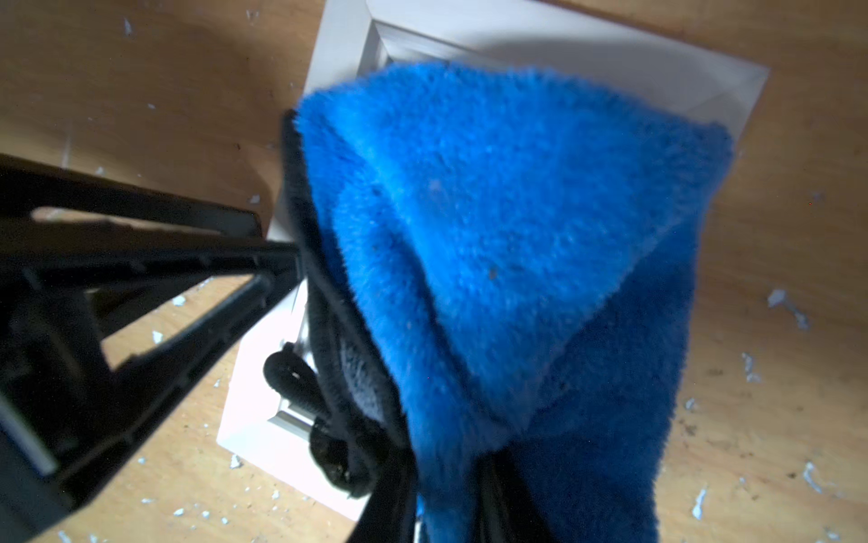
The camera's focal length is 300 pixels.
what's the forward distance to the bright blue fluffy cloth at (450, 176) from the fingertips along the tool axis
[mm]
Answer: 18 mm forward.
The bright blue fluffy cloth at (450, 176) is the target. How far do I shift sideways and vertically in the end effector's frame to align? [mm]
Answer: 4 mm right and 73 mm up.
